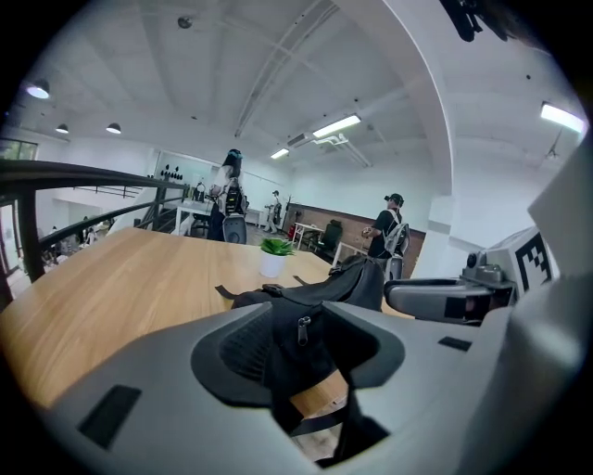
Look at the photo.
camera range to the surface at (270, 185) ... 217.9in
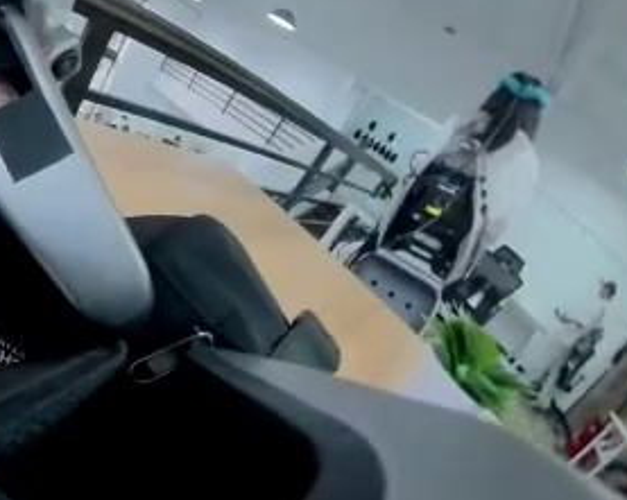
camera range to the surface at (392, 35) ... 208.9in
